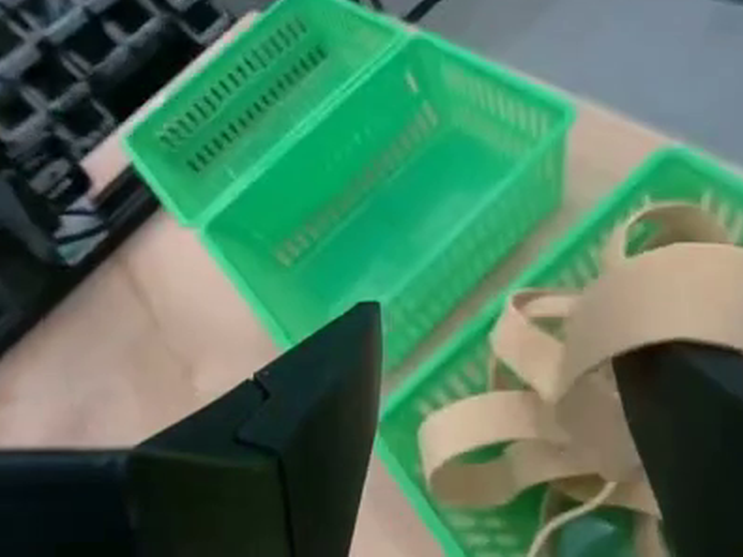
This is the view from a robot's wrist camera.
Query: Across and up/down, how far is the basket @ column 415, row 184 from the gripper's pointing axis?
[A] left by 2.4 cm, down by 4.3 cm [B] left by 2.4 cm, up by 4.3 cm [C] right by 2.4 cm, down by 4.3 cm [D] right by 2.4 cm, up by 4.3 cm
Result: A
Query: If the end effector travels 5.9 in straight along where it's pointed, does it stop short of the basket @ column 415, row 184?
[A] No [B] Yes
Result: B
